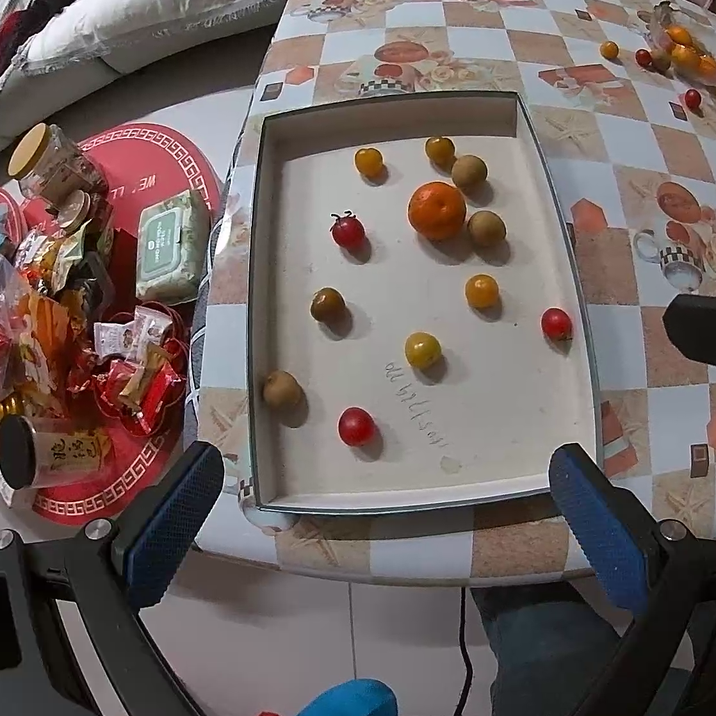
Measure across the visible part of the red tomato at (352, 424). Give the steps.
Actual size ≈ 2.3 cm
Edge pixels: (342, 414), (369, 441)
Size in pixels = √((369 - 342)² + (441 - 414)²) = 38 px
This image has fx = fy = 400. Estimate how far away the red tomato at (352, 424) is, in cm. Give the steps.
Distance = focal length × actual size / size in pixels = 400 × 2.3 / 38 = 24.2 cm
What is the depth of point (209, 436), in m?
0.26
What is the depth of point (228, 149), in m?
0.97
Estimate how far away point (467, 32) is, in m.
0.33
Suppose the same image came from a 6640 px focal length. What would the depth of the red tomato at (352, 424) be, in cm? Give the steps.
Distance = focal length × actual size / size in pixels = 6640 × 2.3 / 38 = 401.9 cm
